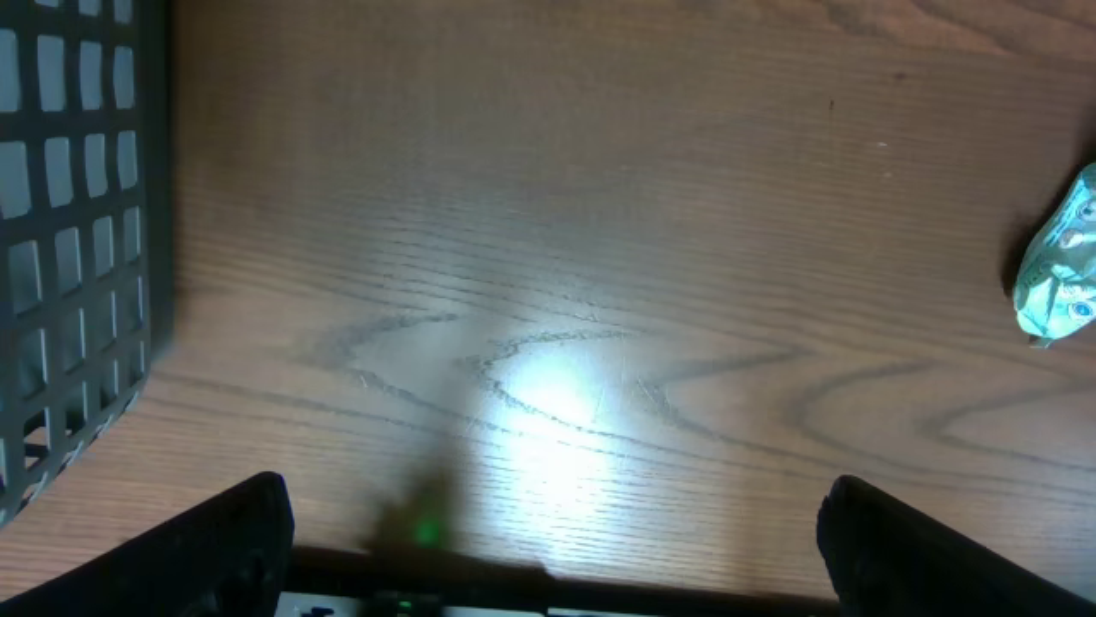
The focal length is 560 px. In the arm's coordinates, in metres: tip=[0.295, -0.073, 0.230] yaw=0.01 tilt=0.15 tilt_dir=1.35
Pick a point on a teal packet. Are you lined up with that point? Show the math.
Teal packet: pixel (1055, 281)
Going straight down, the gripper lands at: (537, 240)
Offset right in the picture: about 0.283 m
Offset up in the picture: about -0.013 m
Picture right, in the arm's axes = (cos(yaw), sin(yaw)) = (cos(0.01), sin(0.01)) = (1.000, 0.010)
Picture up, in the arm's axes = (-sin(yaw), cos(yaw)) = (-0.010, 1.000)
Move = offset right * picture right + offset up * picture up = 0.283 * (1.000, 0.010) + (-0.013) * (-0.010, 1.000) = (0.283, -0.010) m
Target = tip + move = (0.295, -0.073) + (0.283, -0.010) = (0.578, -0.083) m
Length of the move = sqrt(0.283^2 + (-0.010)^2) = 0.283 m
Lined up (within 0.02 m)? 0.283 >= 0.02, so no
